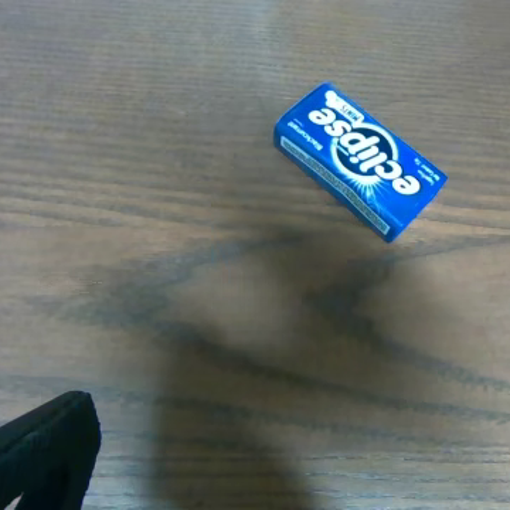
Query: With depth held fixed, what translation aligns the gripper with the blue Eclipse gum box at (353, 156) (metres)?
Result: right: 0.022, then up: 0.021
